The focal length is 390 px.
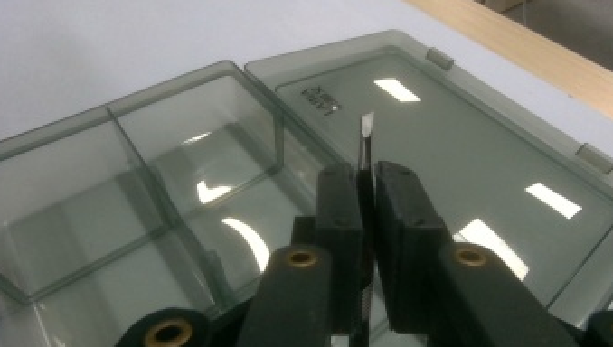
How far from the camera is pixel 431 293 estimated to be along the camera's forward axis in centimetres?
7.3

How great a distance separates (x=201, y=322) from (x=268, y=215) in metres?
0.134

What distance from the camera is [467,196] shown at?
0.207 m

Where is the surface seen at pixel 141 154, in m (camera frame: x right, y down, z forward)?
(-0.088, -0.010, 0.215)

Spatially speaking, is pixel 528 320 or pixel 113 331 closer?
pixel 528 320

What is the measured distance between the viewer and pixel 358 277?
0.077 m

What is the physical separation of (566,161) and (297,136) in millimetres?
161

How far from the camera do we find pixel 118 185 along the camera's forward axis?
0.205 m

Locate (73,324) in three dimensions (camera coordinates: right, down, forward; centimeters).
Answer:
(-9.3, 6.1, 16.2)

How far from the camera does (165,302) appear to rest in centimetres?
16.7

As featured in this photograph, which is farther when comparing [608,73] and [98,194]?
[608,73]

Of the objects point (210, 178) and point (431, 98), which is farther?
point (431, 98)

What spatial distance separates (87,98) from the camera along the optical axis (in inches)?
9.84

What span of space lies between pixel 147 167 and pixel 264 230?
0.199 ft

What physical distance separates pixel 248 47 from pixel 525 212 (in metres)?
0.213

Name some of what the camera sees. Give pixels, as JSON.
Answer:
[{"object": "thin divider strip", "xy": [366, 131]}]

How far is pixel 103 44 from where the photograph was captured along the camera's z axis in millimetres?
286

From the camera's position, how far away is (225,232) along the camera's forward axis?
190 millimetres
